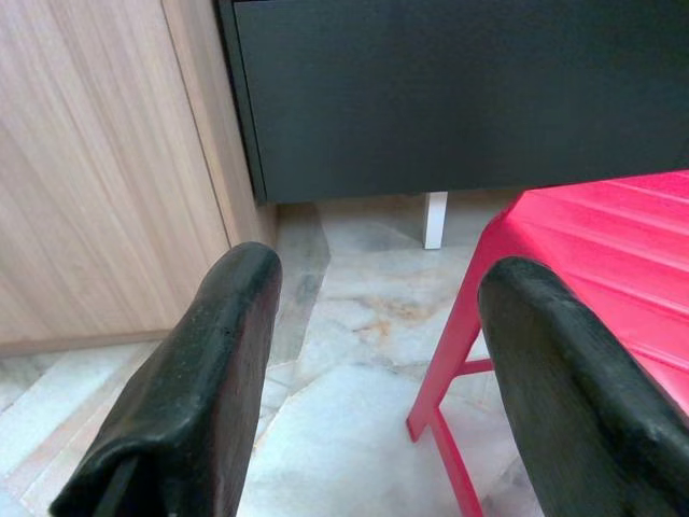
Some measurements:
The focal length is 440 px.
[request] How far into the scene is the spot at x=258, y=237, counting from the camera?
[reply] Roughly 78.7 centimetres.
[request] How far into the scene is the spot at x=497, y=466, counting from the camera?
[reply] Roughly 62.9 centimetres.
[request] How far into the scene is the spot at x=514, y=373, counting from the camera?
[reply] Roughly 8.8 centimetres.
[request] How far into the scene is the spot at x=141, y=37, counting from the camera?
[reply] Roughly 44.3 centimetres.
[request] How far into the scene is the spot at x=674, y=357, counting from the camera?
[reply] Roughly 24.1 centimetres.
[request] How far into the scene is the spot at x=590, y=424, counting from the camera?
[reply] Roughly 6.1 centimetres.
